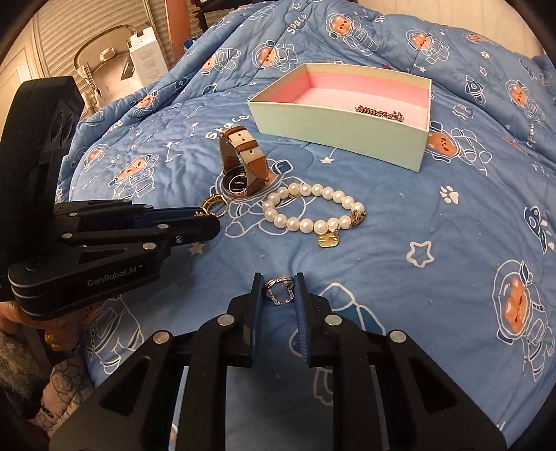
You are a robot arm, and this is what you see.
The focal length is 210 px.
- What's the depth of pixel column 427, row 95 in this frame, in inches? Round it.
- 8 inches
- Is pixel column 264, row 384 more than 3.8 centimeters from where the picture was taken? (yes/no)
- Yes
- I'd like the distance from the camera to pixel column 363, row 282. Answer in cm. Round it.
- 11 centimeters
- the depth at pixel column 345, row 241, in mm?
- 134 millimeters
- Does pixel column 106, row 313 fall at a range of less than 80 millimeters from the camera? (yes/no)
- No
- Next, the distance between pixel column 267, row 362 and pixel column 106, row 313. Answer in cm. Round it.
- 13 centimeters
